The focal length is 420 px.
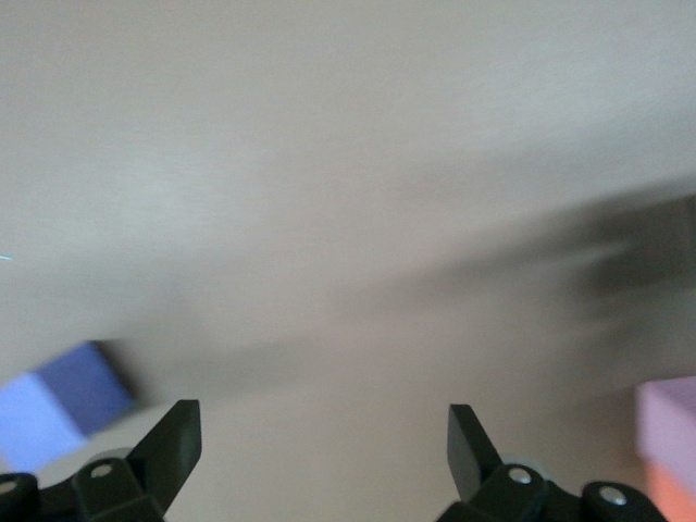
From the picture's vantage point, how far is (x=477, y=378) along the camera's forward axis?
336mm

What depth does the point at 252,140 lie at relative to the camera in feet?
1.002

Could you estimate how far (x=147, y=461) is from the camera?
0.114 meters

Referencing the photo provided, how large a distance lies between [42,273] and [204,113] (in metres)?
0.181

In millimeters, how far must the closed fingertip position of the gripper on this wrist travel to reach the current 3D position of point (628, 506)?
102

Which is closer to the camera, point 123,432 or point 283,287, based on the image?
point 283,287

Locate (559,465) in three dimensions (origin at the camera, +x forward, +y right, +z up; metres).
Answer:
(0.349, 0.174, -0.167)

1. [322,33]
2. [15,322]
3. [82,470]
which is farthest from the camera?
[15,322]

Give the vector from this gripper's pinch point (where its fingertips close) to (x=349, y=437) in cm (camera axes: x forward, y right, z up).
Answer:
(18.4, 0.9, -8.0)

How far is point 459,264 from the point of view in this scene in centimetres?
31.9

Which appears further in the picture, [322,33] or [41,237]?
[41,237]

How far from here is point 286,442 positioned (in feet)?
1.151

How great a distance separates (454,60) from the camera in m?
0.292

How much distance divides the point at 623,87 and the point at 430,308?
207 millimetres

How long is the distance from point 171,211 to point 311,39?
0.161 meters

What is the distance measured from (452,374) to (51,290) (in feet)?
1.066

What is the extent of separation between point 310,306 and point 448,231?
4.71 inches

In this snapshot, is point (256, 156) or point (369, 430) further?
point (369, 430)

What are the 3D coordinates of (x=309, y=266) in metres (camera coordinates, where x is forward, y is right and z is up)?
(0.322, -0.032, -0.001)

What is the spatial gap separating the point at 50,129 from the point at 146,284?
131 mm

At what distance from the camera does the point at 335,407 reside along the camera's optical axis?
1.128 ft

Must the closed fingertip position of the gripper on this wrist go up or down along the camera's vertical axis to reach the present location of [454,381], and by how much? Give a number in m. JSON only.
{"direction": "down", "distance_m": 0.030}

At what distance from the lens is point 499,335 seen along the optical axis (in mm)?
329

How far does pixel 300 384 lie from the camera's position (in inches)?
13.41

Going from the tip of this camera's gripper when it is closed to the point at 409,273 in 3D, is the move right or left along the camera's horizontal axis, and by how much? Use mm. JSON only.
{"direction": "right", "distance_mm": 54}

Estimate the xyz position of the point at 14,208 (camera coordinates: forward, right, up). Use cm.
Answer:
(31.9, -25.7, 4.4)

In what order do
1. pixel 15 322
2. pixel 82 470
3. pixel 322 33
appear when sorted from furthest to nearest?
pixel 15 322 > pixel 322 33 > pixel 82 470
